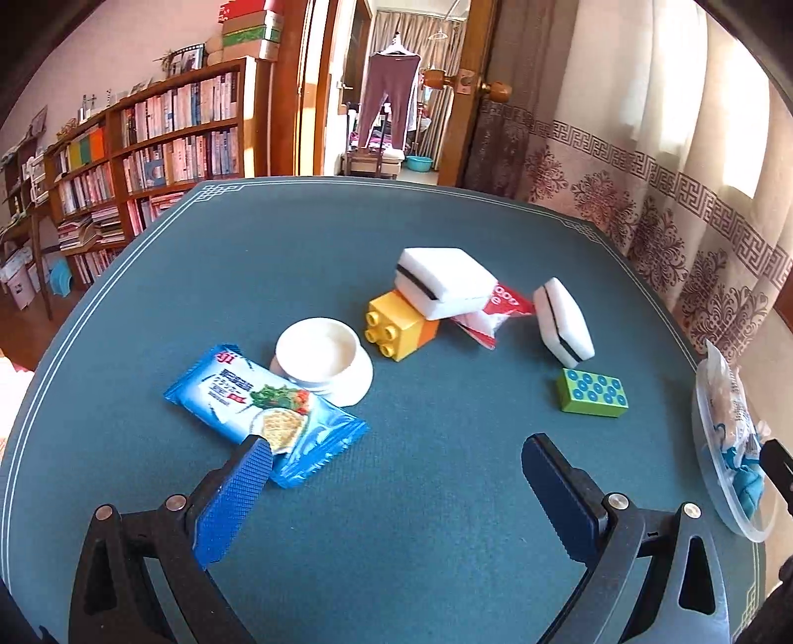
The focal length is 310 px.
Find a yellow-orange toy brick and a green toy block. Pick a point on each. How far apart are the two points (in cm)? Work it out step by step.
Yellow-orange toy brick: pixel (397, 327), depth: about 18.6 cm
Green toy block: pixel (593, 394), depth: about 18.8 cm
Offset in the image plane: about 14.9 cm
Depth offset = 18.8 - 18.6 = 0.2 cm
Distance = sqrt(offset in the image plane^2 + depth offset^2) = sqrt(14.9^2 + 0.2^2) = 14.9 cm
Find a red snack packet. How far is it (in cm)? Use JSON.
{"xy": [505, 305], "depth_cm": 22.5}
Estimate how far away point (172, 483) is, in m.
0.124
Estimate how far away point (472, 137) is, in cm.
71.5
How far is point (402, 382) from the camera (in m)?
0.197
